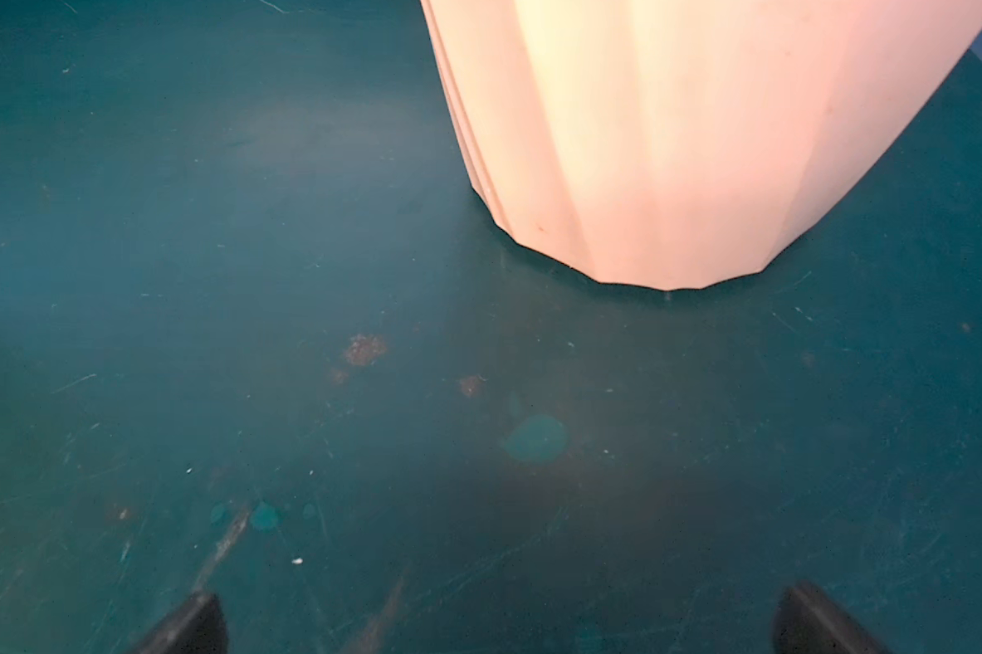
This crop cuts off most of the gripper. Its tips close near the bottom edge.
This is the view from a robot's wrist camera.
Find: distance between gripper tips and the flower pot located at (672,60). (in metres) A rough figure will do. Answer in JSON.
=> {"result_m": 0.11}
